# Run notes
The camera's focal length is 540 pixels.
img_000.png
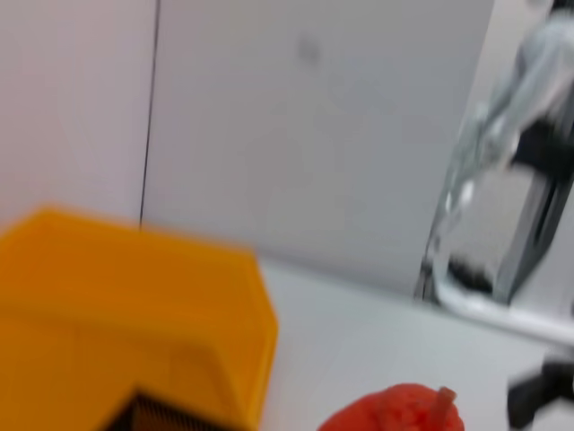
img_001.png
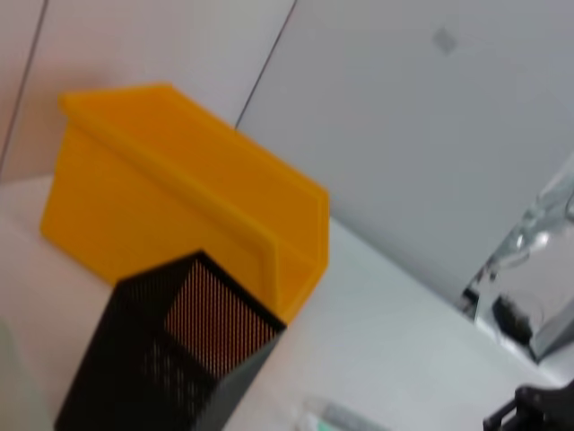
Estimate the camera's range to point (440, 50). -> About 0.686m.
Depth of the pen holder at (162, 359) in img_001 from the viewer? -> About 0.262m.
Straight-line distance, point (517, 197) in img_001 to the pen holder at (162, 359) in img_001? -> About 0.576m.
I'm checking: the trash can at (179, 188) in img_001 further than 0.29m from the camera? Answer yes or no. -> Yes.
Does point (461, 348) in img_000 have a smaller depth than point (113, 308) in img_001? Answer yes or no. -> No.
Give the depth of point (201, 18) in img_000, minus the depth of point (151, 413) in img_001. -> 0.281m.
